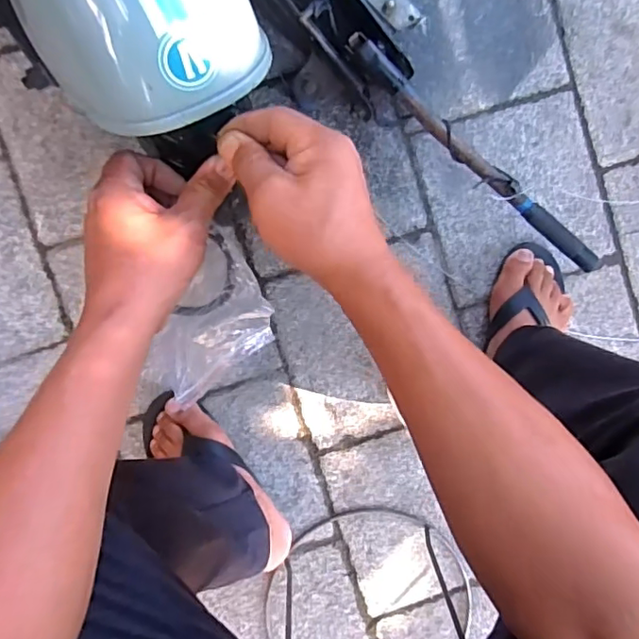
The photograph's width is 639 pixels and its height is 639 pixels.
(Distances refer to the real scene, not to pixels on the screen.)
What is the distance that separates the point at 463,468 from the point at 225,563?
393 mm

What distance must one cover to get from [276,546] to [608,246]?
602 mm

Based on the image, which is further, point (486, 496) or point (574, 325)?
point (574, 325)

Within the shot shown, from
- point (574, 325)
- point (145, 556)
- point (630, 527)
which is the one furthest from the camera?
point (574, 325)

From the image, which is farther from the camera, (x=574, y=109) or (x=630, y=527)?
(x=574, y=109)

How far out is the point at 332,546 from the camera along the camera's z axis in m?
0.805

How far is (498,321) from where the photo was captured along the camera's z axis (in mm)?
733

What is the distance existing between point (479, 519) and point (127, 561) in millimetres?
273

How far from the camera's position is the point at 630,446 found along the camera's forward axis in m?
0.332

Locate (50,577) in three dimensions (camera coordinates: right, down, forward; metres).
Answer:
(-0.141, 0.134, 0.309)

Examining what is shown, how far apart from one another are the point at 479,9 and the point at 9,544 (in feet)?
2.541

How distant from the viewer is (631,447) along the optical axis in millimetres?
331

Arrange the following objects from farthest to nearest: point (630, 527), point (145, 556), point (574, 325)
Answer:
point (574, 325) > point (145, 556) > point (630, 527)

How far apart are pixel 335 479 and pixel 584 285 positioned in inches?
17.44

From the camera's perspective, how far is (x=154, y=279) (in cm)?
36.4

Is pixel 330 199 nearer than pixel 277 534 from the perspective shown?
Yes

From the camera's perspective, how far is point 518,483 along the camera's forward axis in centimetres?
29.0

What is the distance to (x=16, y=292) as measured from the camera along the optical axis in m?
0.745

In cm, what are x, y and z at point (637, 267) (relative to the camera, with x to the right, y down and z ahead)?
(45.2, -7.4, 77.0)

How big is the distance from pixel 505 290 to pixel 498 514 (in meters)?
0.493

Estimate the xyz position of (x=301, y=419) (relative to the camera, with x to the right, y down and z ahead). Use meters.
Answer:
(-0.024, 0.137, 0.782)

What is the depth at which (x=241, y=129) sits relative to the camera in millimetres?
378

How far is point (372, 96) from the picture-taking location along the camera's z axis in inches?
26.43
